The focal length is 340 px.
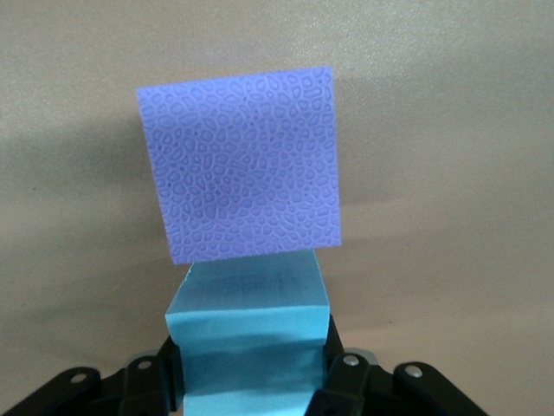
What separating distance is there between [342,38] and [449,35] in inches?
1.98

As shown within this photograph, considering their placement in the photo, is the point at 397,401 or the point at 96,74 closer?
the point at 397,401

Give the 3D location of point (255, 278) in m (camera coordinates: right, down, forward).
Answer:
(-0.010, 0.030, 0.146)

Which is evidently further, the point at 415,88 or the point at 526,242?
the point at 526,242

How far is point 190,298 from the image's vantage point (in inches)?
5.20

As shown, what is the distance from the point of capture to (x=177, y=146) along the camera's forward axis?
0.11m

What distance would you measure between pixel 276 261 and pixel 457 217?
10.3 cm

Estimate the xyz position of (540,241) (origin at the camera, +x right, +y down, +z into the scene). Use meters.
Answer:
(0.149, 0.018, 0.189)

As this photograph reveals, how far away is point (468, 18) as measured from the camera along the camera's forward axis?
0.15 meters

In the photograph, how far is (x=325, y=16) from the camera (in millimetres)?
149

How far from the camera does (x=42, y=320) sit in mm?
191

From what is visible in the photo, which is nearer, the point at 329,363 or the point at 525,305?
the point at 329,363

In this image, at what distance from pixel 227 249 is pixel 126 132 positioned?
0.285ft

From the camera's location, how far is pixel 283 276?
14.7cm

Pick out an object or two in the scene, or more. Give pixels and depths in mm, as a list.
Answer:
- blue block [252,325]: 125 mm

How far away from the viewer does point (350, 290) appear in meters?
0.19

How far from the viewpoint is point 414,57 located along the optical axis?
0.16 metres

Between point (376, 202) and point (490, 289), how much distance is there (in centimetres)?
9.2
